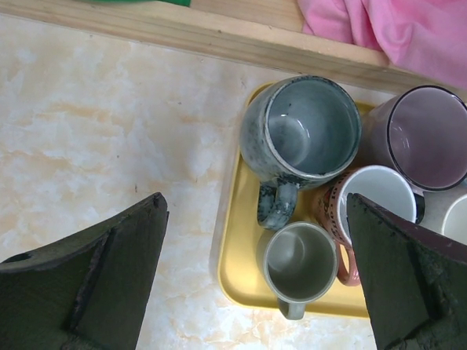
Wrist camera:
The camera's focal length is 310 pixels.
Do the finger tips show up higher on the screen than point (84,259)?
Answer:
yes
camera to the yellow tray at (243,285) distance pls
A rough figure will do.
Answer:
29 cm
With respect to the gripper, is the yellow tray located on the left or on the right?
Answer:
left
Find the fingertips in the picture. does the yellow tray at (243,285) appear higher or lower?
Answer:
lower
